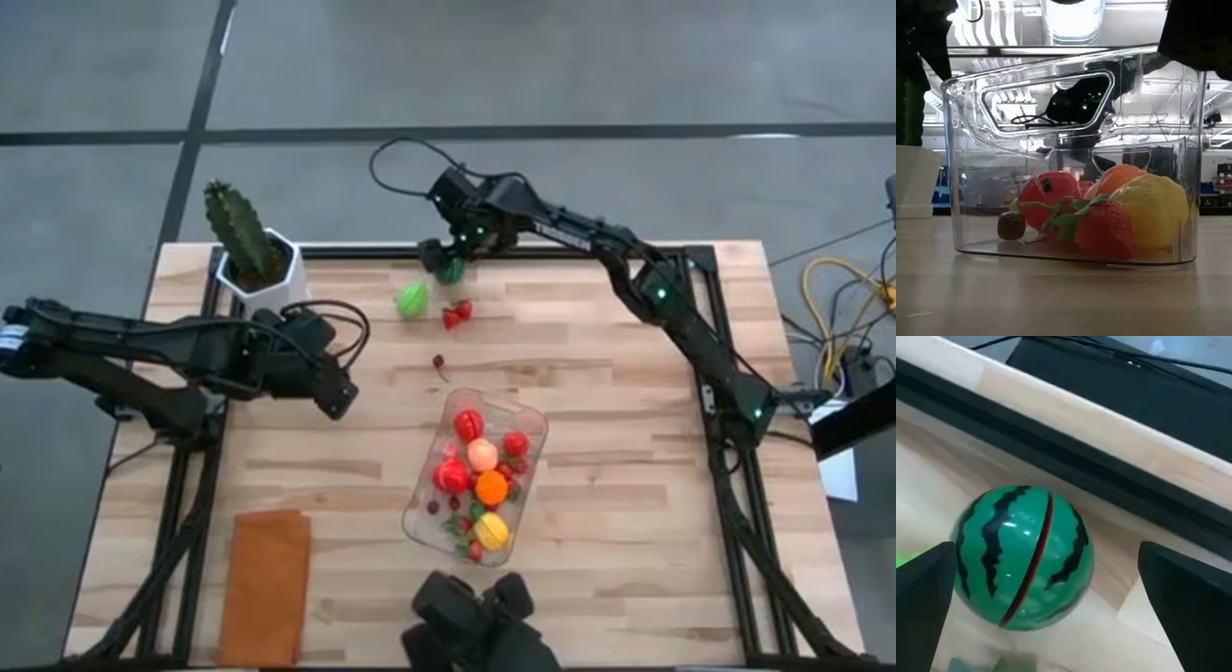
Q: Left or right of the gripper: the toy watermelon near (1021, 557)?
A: Confirmed: left.
